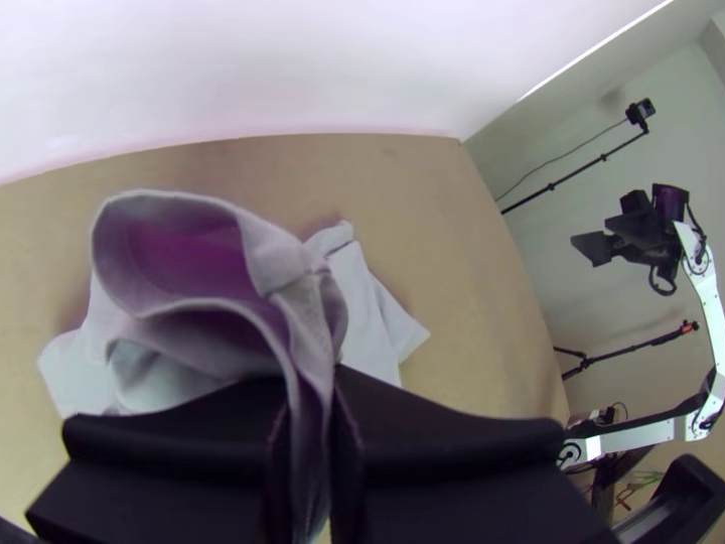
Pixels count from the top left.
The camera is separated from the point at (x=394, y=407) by 6.2 cm.
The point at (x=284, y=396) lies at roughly 6.9 cm from the camera.
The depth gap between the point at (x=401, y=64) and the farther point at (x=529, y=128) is 107.2 cm.
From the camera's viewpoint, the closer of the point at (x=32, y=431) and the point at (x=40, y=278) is the point at (x=32, y=431).
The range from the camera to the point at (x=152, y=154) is 30.5 cm.
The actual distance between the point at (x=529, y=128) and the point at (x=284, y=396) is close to 184.9 cm.
